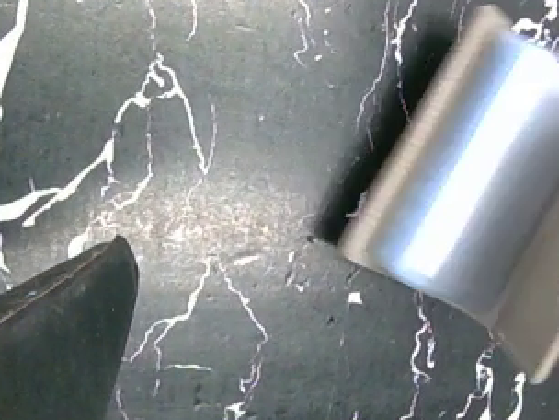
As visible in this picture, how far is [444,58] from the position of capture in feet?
0.89

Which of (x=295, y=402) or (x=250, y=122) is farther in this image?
(x=295, y=402)

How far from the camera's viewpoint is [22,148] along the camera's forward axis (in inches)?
8.76

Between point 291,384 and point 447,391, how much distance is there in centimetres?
7.7

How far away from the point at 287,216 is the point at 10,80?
102mm

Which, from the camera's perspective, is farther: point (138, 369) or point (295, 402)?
point (295, 402)

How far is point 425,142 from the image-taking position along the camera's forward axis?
0.843 ft

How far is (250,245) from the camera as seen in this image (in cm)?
25.9

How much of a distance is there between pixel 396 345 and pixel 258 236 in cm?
8.0

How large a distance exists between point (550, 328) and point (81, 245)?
157mm

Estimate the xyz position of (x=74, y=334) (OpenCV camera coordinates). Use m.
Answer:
(-0.034, 0.020, 0.124)

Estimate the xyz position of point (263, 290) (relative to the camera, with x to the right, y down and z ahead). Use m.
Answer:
(-0.005, 0.029, 0.265)

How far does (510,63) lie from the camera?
24.5 centimetres

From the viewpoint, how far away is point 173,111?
0.778 ft

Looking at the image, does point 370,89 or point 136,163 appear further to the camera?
point 370,89

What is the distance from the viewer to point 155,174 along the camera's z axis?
9.44 inches

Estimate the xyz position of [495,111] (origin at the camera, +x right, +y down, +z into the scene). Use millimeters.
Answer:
(76, -35, 247)

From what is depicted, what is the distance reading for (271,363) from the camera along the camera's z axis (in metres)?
0.27

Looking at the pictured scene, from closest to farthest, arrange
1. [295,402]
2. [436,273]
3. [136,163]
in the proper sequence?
[136,163] < [436,273] < [295,402]

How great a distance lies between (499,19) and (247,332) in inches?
5.78

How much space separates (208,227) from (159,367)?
5.1 centimetres

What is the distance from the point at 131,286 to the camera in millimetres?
156

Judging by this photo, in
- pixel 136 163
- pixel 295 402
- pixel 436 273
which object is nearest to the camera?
pixel 136 163
